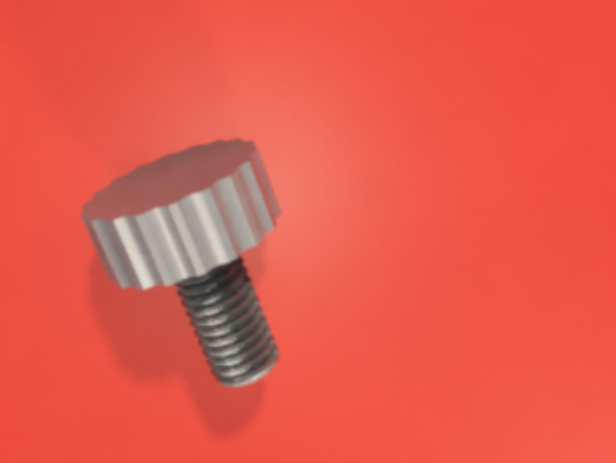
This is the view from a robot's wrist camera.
<question>Find the real distance, not the image one, between the surface at (13, 120) and the bolt at (190, 235). No need to be exact.</question>
<answer>3 inches.</answer>
<question>Looking at this photo, what's the depth of the bolt at (190, 235)? No need to be exact.</question>
<answer>8 inches.</answer>
<question>What depth would a depth sensor at the camera report for the surface at (555, 96)? No need to be exact.</question>
<answer>9 inches.</answer>
